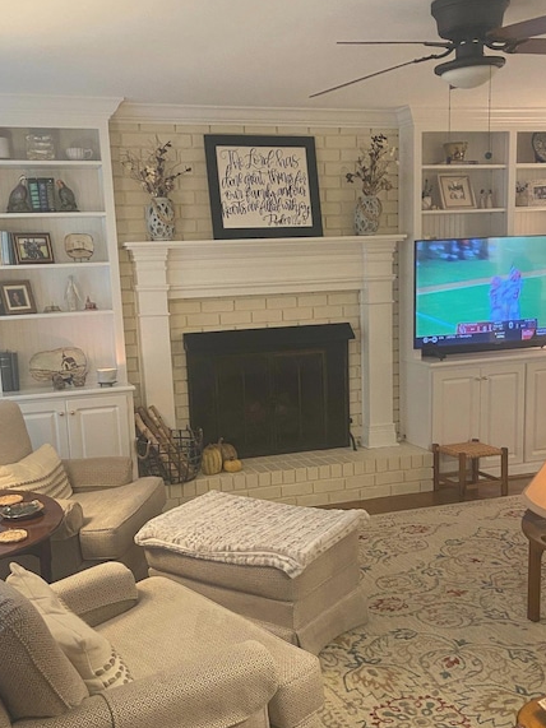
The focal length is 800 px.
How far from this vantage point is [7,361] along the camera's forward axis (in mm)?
4815

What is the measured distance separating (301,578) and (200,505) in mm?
722

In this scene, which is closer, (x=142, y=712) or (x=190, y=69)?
(x=142, y=712)

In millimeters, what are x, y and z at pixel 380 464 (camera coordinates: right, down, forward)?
(725, 682, 5406)

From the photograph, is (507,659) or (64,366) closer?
(507,659)

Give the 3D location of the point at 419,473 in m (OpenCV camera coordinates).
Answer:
(1.00, 0.76, 5.52)

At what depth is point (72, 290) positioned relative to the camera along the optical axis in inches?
197

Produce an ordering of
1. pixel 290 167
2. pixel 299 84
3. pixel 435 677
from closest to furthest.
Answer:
pixel 435 677 → pixel 299 84 → pixel 290 167

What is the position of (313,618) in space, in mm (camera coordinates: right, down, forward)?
(157, 998, 3082)

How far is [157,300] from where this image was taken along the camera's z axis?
5.10 m

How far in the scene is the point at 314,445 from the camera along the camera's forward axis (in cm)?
566

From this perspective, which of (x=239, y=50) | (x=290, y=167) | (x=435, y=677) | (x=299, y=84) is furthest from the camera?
(x=290, y=167)

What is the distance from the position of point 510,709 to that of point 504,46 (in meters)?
2.44

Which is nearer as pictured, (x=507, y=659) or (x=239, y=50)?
(x=507, y=659)

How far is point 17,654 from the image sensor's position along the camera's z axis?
5.40 feet

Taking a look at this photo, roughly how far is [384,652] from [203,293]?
2.77 m

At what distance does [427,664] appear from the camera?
307 cm

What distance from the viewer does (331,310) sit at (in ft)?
18.5

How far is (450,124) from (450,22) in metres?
2.45

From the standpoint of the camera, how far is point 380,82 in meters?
4.59

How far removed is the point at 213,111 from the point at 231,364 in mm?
1597

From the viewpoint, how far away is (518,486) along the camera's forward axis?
5.52 metres

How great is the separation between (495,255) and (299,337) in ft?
4.76
